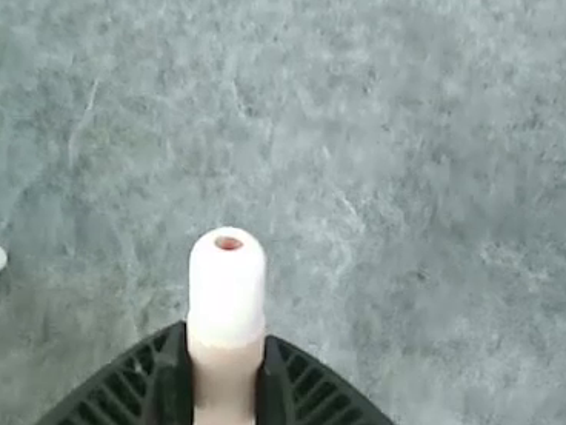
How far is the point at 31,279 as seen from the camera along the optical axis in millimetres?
250

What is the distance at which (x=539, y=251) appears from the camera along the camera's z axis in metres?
0.24

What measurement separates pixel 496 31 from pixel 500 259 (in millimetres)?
85

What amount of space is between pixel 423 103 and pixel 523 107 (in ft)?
0.12

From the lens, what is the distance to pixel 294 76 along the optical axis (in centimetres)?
26.1

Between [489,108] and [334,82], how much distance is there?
5.7 cm

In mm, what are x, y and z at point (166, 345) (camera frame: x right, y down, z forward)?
(-22, 25, 128)

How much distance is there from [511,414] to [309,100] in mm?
131

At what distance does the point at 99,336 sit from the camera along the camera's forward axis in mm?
244

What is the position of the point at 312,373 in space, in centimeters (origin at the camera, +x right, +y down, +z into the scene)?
(0.5, 2.8, 12.2)

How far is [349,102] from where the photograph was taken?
0.26 m

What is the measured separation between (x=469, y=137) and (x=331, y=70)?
0.185 ft

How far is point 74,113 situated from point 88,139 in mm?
12

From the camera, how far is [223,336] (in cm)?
12.2

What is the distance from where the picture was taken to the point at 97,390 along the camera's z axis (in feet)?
0.37

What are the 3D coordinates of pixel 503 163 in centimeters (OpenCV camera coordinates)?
(7.9, -1.7, 25.0)

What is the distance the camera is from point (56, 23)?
27.2 cm

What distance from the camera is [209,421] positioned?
13.1 cm
